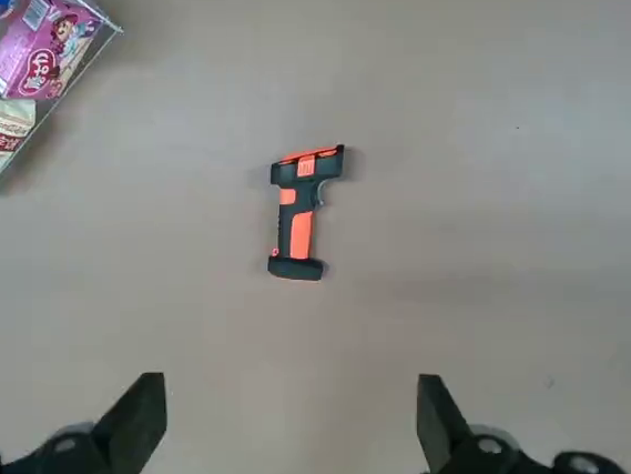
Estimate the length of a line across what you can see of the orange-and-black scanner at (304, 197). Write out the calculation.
Physical span ≈ 18.5 cm
Endpoints: (297, 279), (308, 151)
Span in the image = √((308 − 297)² + (279 − 151)²) = 128 px
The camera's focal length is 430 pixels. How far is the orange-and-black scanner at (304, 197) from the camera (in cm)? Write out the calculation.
Distance from the camera = focal length × physical span / span in the image = 430 × 18.5 / 128 = 62.1 cm
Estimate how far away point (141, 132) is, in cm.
62.3
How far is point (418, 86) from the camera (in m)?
0.599
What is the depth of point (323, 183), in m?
0.624
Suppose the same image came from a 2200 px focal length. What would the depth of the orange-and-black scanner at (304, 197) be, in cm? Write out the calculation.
Distance from the camera = focal length × physical span / span in the image = 2200 × 18.5 / 128 = 318.0 cm
